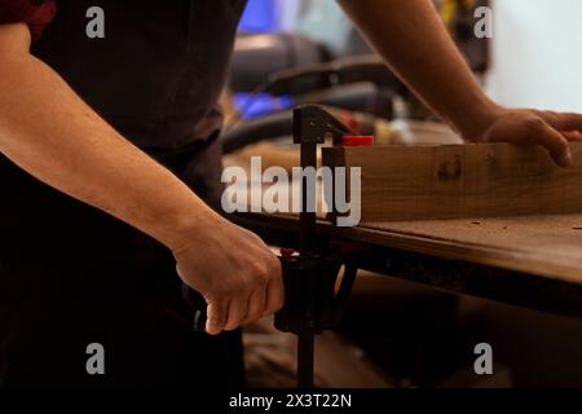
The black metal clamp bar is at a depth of 1.28 m.
